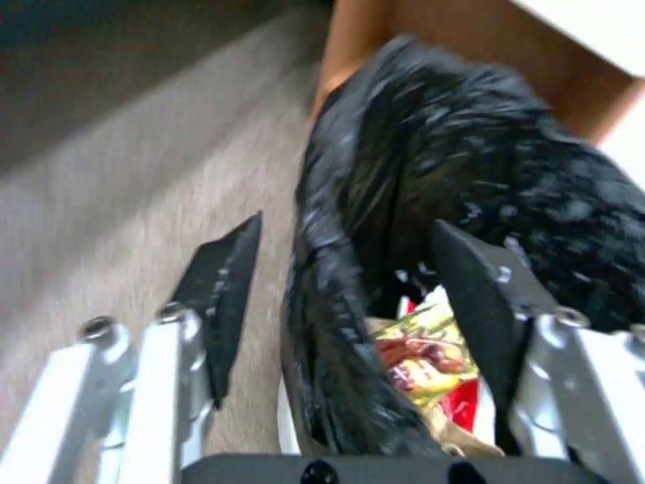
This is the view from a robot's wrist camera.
What's the depth of the surface at (70, 294) in this frame? I need it in millimeters.

388 mm

Tell me how much more distant the surface at (542, 50) is than the surface at (153, 272). I need it in millimeters.

229 mm

Which is at a greater distance from the camera, the surface at (91, 120) or the surface at (21, 218)?

the surface at (91, 120)

What's the distance to the surface at (169, 238) from the camera position? I need it in millimeters.

459 mm

Tell me how far into the scene the surface at (267, 380) sits, measured from the camera. I need it in millimeters.

403 mm

